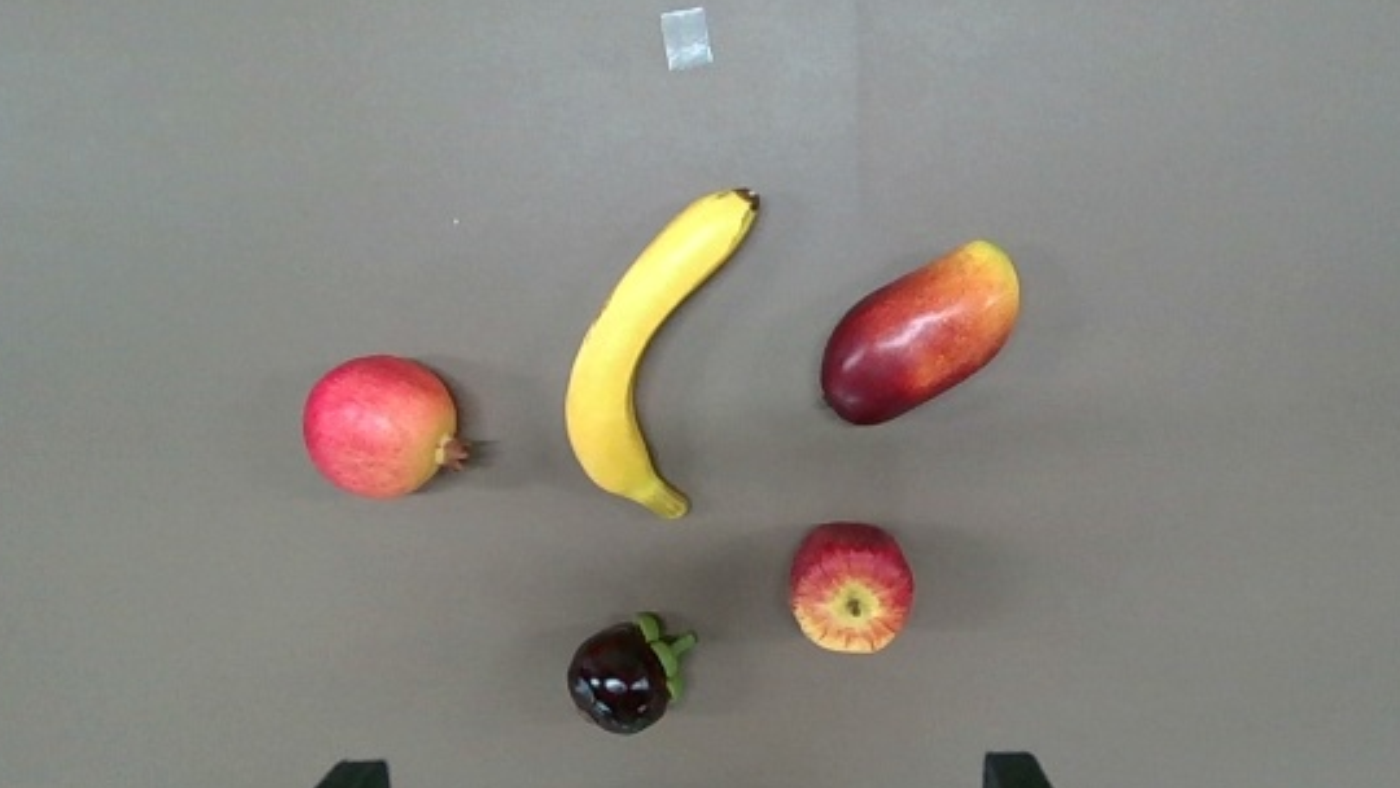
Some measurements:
Down or up in the picture: which way must the banana go to end up at the apple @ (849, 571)?
Down
Is the apple thinner than 10 centimetres across? Reply YES or NO.
YES
